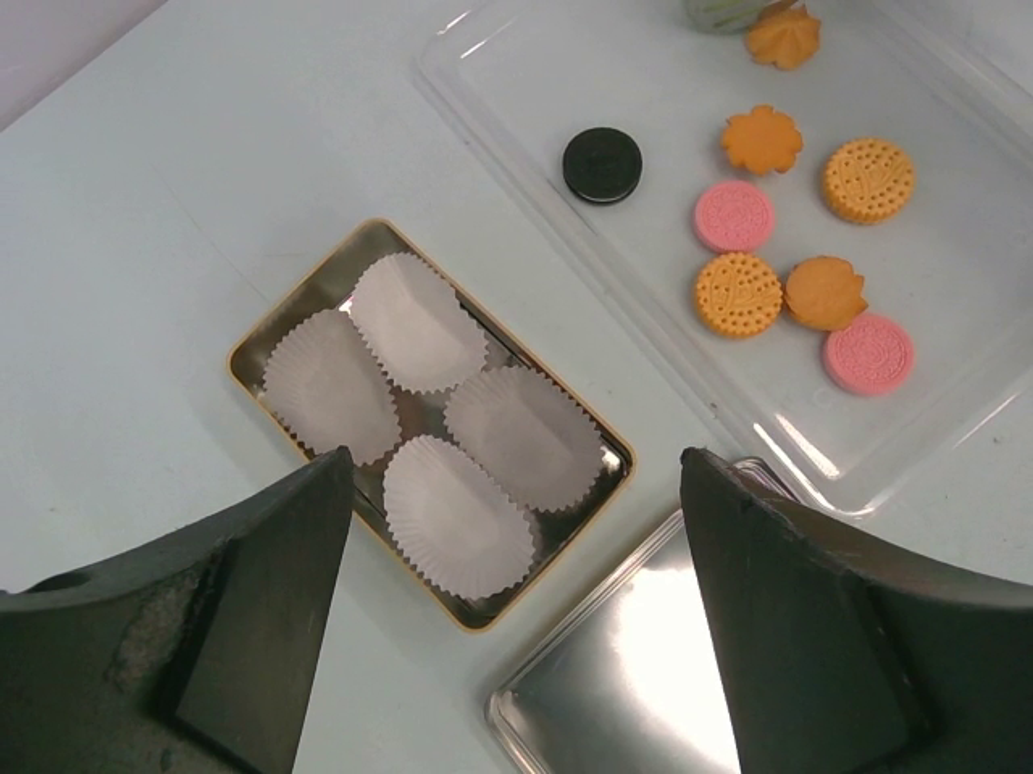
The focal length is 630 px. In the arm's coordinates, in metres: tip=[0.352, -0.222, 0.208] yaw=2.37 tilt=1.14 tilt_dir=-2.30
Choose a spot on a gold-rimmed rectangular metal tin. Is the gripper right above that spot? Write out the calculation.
Gold-rimmed rectangular metal tin: pixel (328, 286)
Where the gripper would land: (553, 512)
Gap right in the picture ≈ -0.119 m
Gap up in the picture ≈ 0.122 m
Picture right, in the arm's axes = (cos(yaw), sin(yaw)) = (cos(2.37), sin(2.37)) = (-0.717, 0.697)
Picture up, in the arm's axes = (-sin(yaw), cos(yaw)) = (-0.697, -0.717)
Move = gap right * picture right + gap up * picture up = -0.119 * (-0.717, 0.697) + 0.122 * (-0.697, -0.717) = (0.000, -0.170) m
New position = tip + move = (0.352, -0.222) + (0.000, -0.170) = (0.352, -0.392) m
Length of the move = sqrt(0.000^2 + (-0.170)^2) = 0.170 m
Lined up (within 0.02 m)? 0.170 >= 0.02, so no
